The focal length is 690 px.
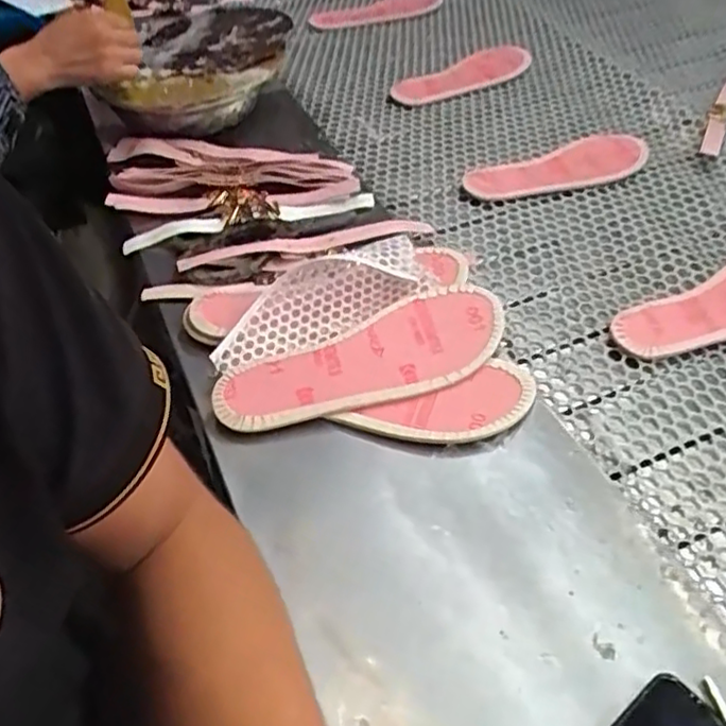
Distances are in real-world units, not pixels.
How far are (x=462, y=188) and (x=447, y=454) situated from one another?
14.64 inches

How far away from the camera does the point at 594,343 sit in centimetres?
61.7

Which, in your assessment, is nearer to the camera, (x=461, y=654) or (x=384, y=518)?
(x=461, y=654)

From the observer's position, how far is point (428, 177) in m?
0.811

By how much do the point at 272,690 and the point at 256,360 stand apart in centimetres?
31.7

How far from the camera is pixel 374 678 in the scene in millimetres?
415

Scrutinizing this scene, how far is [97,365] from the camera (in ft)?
0.899

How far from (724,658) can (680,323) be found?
0.303 meters

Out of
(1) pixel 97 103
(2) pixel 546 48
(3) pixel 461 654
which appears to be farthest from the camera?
(2) pixel 546 48

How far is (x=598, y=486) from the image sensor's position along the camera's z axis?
1.630 feet

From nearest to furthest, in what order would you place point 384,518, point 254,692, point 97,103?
1. point 254,692
2. point 384,518
3. point 97,103

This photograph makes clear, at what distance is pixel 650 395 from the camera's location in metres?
0.576

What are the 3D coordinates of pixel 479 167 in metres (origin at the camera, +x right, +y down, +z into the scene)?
(0.137, -0.231, 0.818)

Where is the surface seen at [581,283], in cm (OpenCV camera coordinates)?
(21.0, -7.6, 66.9)

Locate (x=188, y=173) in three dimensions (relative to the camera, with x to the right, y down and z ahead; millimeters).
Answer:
(-189, -205, 753)

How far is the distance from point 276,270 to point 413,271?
133mm

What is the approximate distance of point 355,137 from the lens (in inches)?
34.10

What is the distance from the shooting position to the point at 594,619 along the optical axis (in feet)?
1.408

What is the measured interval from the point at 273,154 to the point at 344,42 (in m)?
0.328

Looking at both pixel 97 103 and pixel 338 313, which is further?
pixel 97 103

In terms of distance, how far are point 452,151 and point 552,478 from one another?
0.489 m

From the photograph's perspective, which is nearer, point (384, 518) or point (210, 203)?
point (384, 518)

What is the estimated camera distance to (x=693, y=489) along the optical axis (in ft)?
1.700
